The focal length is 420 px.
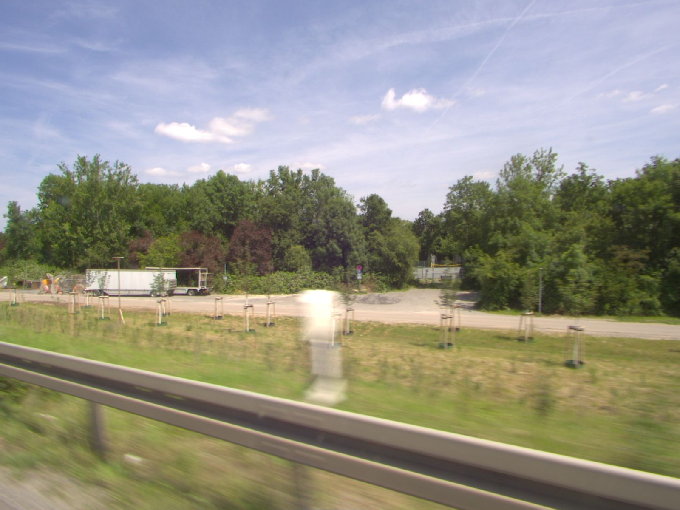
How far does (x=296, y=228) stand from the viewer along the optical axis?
67.0 m

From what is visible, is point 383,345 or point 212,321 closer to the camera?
point 383,345

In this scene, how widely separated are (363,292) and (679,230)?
3309cm

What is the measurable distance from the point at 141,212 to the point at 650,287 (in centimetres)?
7013

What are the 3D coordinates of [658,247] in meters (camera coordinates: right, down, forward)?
(27.07, -0.57, 36.60)

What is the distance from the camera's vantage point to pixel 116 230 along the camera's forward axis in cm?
6466

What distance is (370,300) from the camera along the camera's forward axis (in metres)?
46.2

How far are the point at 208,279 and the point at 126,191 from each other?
24.4 meters

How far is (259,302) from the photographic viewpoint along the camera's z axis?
45638 mm

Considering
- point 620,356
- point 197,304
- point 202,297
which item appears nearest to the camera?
point 620,356

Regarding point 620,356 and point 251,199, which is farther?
point 251,199

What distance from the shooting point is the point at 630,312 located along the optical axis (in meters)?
35.5

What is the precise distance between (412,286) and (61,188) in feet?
203

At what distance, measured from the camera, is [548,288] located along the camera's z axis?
3759 centimetres

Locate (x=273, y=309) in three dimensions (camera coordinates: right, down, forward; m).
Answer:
(-6.39, 5.04, 39.64)

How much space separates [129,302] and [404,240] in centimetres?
3668

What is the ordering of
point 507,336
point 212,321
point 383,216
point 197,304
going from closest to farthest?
point 507,336, point 212,321, point 197,304, point 383,216

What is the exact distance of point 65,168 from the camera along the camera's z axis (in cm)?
6767

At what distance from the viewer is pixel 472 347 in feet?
76.2

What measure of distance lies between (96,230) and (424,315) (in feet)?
173

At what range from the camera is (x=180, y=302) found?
4456cm

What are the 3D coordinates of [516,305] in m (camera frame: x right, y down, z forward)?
(16.40, 4.55, 39.57)

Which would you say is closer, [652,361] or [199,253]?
[652,361]
